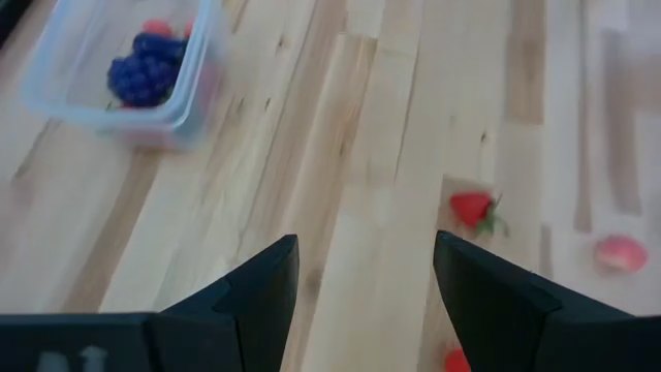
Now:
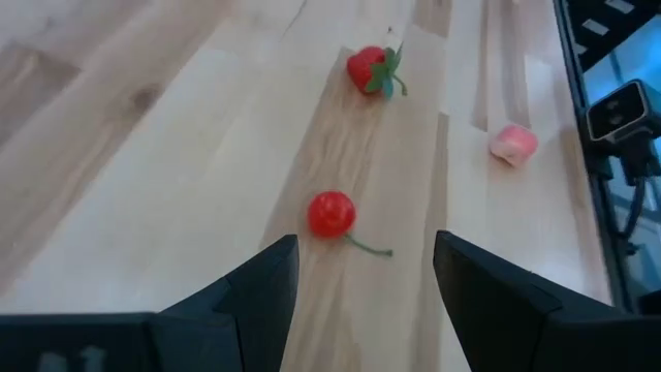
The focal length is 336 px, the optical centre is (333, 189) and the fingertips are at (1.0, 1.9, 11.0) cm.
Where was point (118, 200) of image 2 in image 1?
out of view
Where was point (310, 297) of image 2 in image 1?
out of view
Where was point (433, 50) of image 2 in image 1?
[528, 147]
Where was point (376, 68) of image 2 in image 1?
[480, 221]
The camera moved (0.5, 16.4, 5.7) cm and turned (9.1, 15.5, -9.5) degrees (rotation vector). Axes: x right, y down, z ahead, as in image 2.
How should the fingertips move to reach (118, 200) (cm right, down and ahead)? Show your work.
Same point in image 1: out of view, so can't triangulate
Depth by eye ≈ 16.3 cm
Right of the camera ≈ -10.6 cm
Down from the camera ≈ 0.6 cm
From the fingertips = (right, down, depth) − fingertips = (-10.6, 0.6, 16.3) − (1.0, 1.9, 11.0) = (-11.6, -1.3, 5.3) cm
Between the fingers? no
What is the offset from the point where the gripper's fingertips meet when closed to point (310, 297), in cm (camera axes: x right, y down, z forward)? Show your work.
Same point in image 1: out of view, so can't triangulate
Depth by eye ≈ 16.9 cm
Right of the camera = (x − centre x) × depth ÷ focal length = (310 − 333) × 16.9 ÷ 336 = -1.2 cm
Down from the camera = (y − centre y) × depth ÷ focal length = (297 − 189) × 16.9 ÷ 336 = 5.4 cm
From the fingertips = (right, down, depth) − fingertips = (-1.2, 5.4, 16.9) − (1.0, 1.9, 11.0) = (-2.2, 3.5, 5.9) cm
Between the fingers? no
